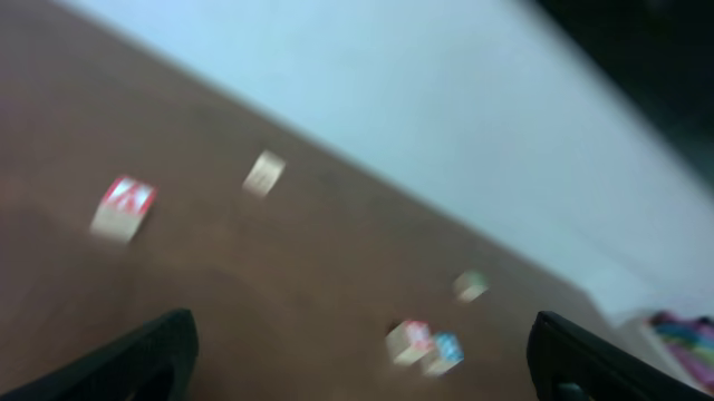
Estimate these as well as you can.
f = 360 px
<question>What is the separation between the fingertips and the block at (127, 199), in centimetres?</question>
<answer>Roughly 25.7 cm.</answer>
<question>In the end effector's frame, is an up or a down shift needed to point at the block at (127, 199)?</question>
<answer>For pointing at the block at (127, 199), the required vertical shift in the gripper's frame is down.</answer>
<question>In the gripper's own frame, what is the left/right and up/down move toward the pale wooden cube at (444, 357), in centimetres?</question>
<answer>Move 9.1 cm to the right and 24.6 cm down.</answer>
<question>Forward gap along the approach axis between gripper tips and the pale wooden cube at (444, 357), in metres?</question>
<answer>Close to 0.202 m.</answer>
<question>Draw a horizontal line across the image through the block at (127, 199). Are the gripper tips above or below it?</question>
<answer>The gripper tips appear below the block at (127, 199) in the image.</answer>
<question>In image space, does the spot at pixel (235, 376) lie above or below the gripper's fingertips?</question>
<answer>In the 2D image, the spot at pixel (235, 376) is below the gripper's fingertips.</answer>
